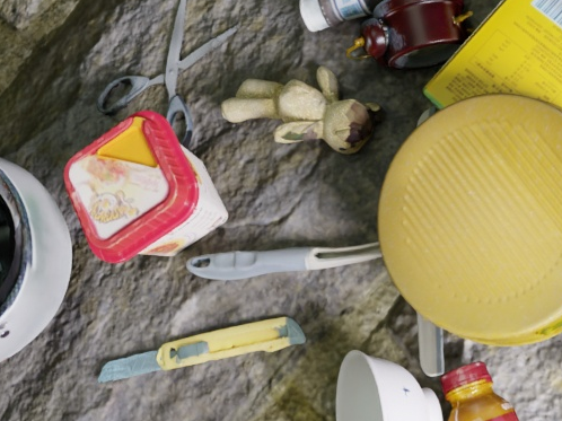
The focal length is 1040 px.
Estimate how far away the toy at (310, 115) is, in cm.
97.0
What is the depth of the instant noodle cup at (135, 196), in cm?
96.4
